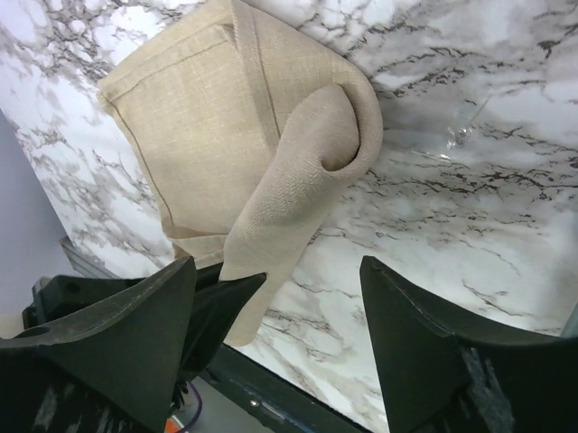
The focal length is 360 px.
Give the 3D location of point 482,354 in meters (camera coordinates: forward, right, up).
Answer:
(0.056, 0.030, -0.022)

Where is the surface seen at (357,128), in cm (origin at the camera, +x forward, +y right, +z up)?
(16.2, 3.0, 4.1)

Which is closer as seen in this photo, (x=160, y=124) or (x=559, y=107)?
(x=559, y=107)

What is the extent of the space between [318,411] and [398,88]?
326 mm

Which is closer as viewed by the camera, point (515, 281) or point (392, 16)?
point (392, 16)

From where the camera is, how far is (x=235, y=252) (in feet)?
0.68

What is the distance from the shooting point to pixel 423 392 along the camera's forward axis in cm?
8.1

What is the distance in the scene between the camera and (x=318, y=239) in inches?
9.20

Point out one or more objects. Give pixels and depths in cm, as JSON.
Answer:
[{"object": "napkin", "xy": [209, 126], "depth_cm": 24.4}]

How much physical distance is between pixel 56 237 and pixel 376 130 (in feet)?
2.26

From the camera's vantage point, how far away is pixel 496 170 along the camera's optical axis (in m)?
0.15

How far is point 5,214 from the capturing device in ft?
1.89

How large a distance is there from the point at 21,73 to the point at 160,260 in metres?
0.26

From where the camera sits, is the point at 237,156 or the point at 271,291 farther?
the point at 271,291

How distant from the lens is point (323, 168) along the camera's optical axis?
0.491 ft

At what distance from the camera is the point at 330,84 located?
0.549ft

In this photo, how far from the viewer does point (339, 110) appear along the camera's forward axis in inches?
6.22

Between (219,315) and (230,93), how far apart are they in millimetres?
144
